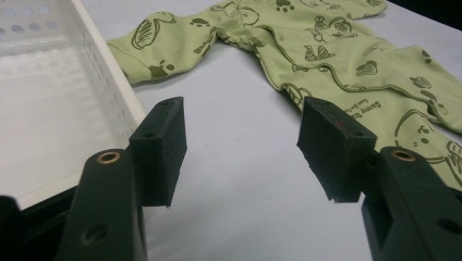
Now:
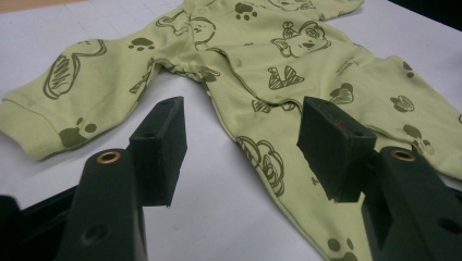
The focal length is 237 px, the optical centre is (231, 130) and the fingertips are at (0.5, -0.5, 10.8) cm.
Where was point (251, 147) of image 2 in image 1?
[294, 90]
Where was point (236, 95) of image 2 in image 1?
[280, 59]
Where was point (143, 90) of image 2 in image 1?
[206, 49]
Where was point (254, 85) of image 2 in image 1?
[293, 55]
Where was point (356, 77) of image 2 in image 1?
[380, 58]
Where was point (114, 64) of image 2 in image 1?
[181, 32]
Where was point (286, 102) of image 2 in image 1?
[321, 66]
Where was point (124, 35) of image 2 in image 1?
[185, 16]
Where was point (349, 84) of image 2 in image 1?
[373, 61]
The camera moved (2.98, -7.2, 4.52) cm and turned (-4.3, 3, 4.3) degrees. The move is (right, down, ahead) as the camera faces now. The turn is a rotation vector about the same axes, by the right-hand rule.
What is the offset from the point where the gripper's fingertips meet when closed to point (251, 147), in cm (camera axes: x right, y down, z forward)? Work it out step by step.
Same point in image 1: (294, 90)
Lens distortion: small
With the camera's turn undone = (294, 90) rotated by (4.3, -3, -4.3) degrees = (278, 68)
Disparity in y = 68 - 147 = -79 px
Pixels from centre = 68 - 130 = -62 px
Depth = (focal length · move down - pixels from centre · move ahead) / disparity = (237 · (-7.2) - (-62) · 4.52) / (-79) = (-1706.4 - (-280.24)) / (-79) = -1426.16 / (-79) = 18.1 cm
Right of the camera = (x - centre x) · depth / focal length = (251 - 231) · 18.1 / 237 = 1.5 cm
Down from the camera = (y - centre y) · depth / focal length = (147 - 130) · 18.1 / 237 = 1.3 cm
Offset = (right, down, depth) - fingertips = (1.5, 1.3, 18.1) - (0.5, -0.5, 10.8) = (1.0, 1.8, 7.3) cm
Would closing now pinch that exact spot? no
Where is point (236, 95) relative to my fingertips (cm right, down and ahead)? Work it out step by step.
Same point in image 1: (280, 59)
Lens distortion: small
With the camera's turn undone = (280, 59) rotated by (4.3, -3, -4.3) degrees = (262, 37)
Disparity in y = 37 - 95 = -58 px
Pixels from centre = 37 - 130 = -93 px
Depth = (focal length · move down - pixels from centre · move ahead) / disparity = (237 · (-7.2) - (-93) · 4.52) / (-58) = (-1706.4 - (-420.36)) / (-58) = -1286.04 / (-58) = 22.2 cm
Right of the camera = (x - centre x) · depth / focal length = (236 - 231) · 22.2 / 237 = 0.5 cm
Down from the camera = (y - centre y) · depth / focal length = (95 - 130) · 22.2 / 237 = -3.3 cm
Offset = (right, down, depth) - fingertips = (0.5, -3.3, 22.2) - (0.5, -0.5, 10.8) = (0.0, -2.8, 11.4) cm
Would closing now pinch that exact spot? no
